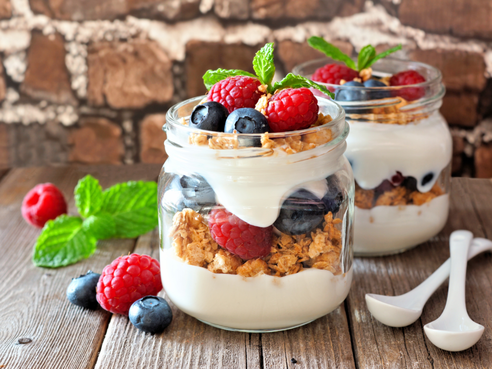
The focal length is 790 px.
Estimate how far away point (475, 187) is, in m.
0.456
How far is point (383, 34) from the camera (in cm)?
48.2
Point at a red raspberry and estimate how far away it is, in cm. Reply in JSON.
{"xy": [128, 282], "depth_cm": 32.4}
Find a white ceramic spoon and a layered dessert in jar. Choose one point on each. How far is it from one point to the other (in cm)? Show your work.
White ceramic spoon: at (455, 306), depth: about 31.9 cm
Layered dessert in jar: at (257, 201), depth: about 29.3 cm
Gap across the image: about 9.1 cm
Depth gap = 31.9 - 29.3 = 2.6 cm
Straight-line distance = sqrt(gap across the image^2 + depth gap^2) = sqrt(9.1^2 + 2.6^2) = 9.5 cm
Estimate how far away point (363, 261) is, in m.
0.374
